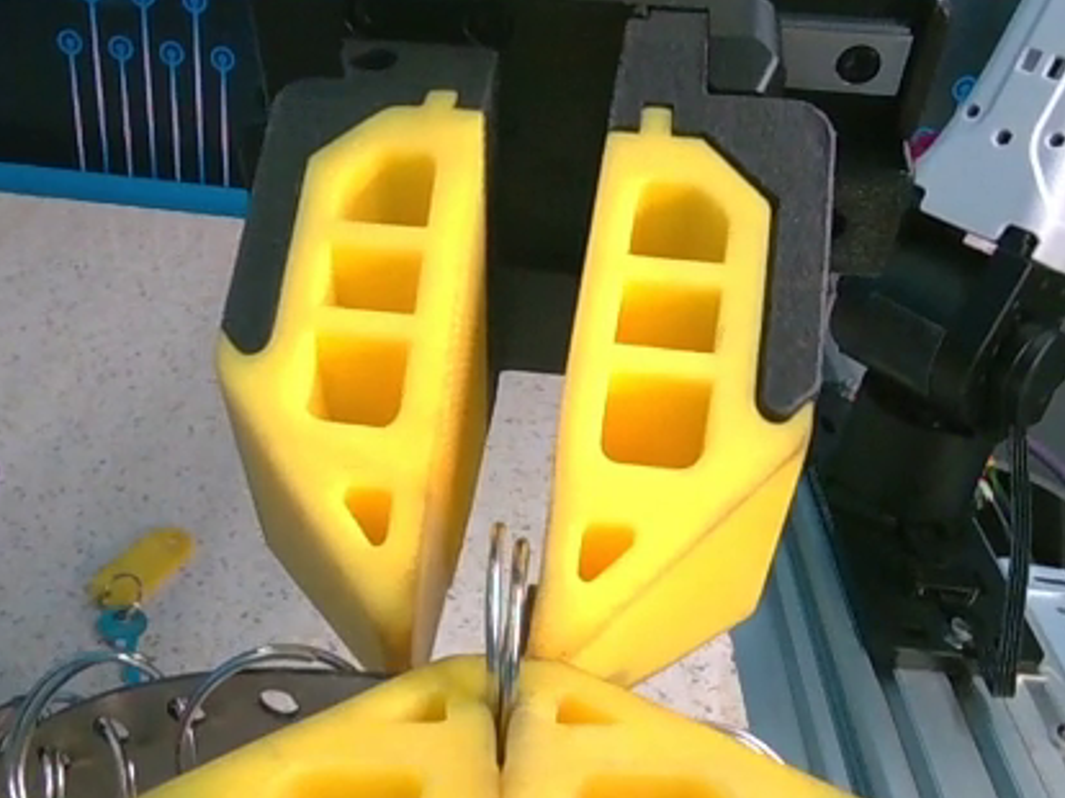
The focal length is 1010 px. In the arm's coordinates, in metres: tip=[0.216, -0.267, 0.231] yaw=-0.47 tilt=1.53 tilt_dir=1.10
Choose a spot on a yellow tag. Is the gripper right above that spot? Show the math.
Yellow tag: pixel (142, 565)
Spot straight below the gripper: below the picture
Error right in the picture ≈ -0.131 m
Error up in the picture ≈ 0.240 m
Picture right, in the arm's axes = (cos(yaw), sin(yaw)) = (cos(-0.47), sin(-0.47)) = (0.892, -0.453)
Picture up, in the arm's axes = (-sin(yaw), cos(yaw)) = (0.453, 0.892)
Move = error right · picture right + error up · picture up = -0.131 · (0.892, -0.453) + 0.240 · (0.453, 0.892) = (-0.008, 0.273) m
Goal = tip + move = (0.216, -0.267) + (-0.008, 0.273) = (0.208, 0.006) m
Distance to move = √((-0.008)² + 0.273²) = 0.273 m
Lined up (within 0.02 m)? 0.273 ≥ 0.02, so no
